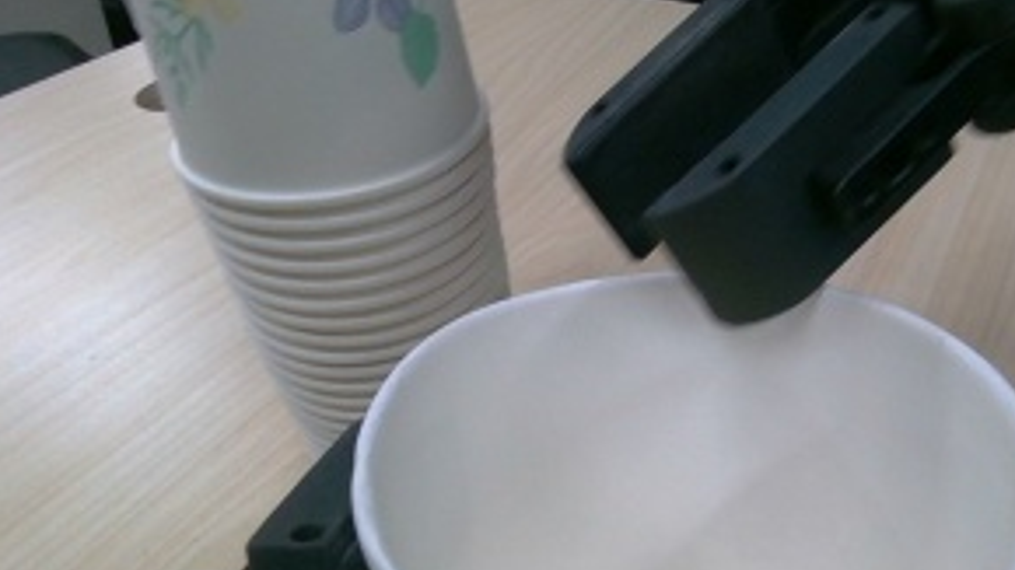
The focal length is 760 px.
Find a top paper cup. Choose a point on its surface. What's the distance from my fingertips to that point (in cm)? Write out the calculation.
Where the fingertips would meet: pixel (663, 453), depth ≈ 11.4 cm
Top paper cup: pixel (316, 82), depth ≈ 14.3 cm
Forward = object depth - fingertip depth = 14.3 - 11.4 = 2.9 cm
Right of the fingertips ≈ -6.3 cm
Down from the fingertips ≈ -6.8 cm
Total distance = √(forward² + right² + down²) = √(2.9² + (-6.3)² + (-6.8)²) = 9.7 cm
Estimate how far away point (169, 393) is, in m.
0.259
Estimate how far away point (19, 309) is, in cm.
29.0
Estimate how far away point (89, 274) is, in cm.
30.5
